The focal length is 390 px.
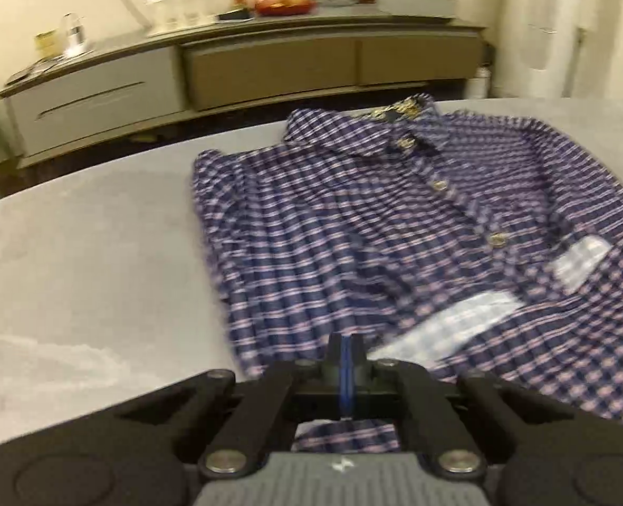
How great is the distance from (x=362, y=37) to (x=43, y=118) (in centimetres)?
111.8

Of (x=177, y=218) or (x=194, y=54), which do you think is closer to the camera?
(x=177, y=218)

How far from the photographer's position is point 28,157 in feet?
3.60

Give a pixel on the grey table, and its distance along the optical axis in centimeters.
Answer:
(51,277), 25.8 centimeters

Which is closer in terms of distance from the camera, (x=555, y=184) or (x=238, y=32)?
(x=555, y=184)

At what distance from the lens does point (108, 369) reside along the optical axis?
0.20 meters

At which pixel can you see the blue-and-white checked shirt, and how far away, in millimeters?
[367,222], 297 millimeters

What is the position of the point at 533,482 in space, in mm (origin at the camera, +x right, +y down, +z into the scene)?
(36, 39, 49)

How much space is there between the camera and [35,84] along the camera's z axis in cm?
95.0

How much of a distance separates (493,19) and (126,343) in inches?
82.93

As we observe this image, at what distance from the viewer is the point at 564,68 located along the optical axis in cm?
139.2

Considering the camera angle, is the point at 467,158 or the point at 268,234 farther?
the point at 467,158

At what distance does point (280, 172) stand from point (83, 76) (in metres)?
1.08

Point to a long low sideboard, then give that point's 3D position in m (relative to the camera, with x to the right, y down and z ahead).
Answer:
(245, 64), at (-0.219, -0.598, 1.140)

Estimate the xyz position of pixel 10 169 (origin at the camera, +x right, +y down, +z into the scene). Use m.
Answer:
(-1.218, -0.328, 1.205)

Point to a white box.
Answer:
[418, 0]

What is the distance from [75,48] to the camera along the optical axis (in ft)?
3.43

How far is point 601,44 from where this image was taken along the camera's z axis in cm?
124.5

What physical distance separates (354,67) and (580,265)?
47.15 inches

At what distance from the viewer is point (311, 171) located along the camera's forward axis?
1.137 ft

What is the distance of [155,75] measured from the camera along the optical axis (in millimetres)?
1087
